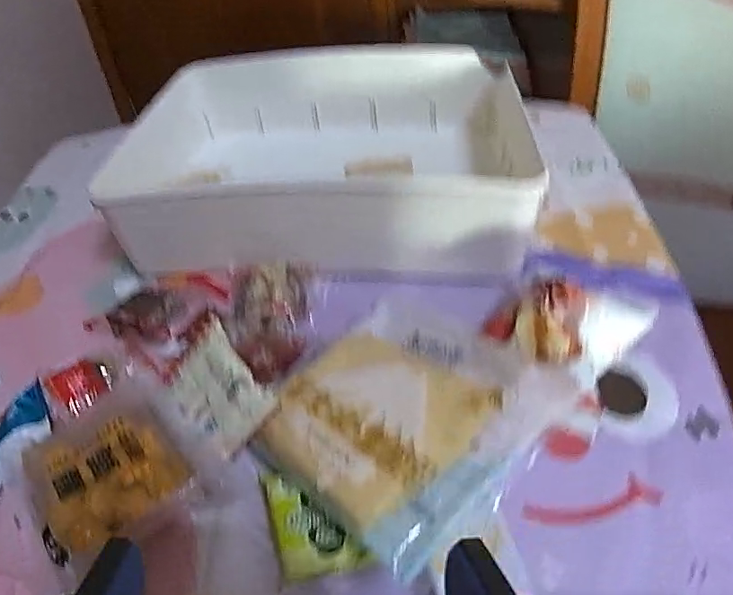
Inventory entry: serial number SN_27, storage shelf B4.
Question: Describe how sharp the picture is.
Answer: Blurry, with soft details

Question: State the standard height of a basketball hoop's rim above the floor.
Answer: 10 feet (about 3.05 m)

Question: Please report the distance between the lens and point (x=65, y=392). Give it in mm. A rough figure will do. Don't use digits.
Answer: Three hundred millimetres.

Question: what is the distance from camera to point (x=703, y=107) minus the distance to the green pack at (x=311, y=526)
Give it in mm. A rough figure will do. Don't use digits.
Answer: Six hundred sixty-six millimetres.

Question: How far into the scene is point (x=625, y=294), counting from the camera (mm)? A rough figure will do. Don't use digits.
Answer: Three hundred seventy-seven millimetres.

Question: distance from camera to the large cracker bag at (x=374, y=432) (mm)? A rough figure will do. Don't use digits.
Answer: Two hundred fifty-four millimetres.

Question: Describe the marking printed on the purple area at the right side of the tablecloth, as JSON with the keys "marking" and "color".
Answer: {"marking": "a smiling mouth line", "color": "red"}

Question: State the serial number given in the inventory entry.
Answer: SN_27

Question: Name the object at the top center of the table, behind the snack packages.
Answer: It is an open white plastic bin.

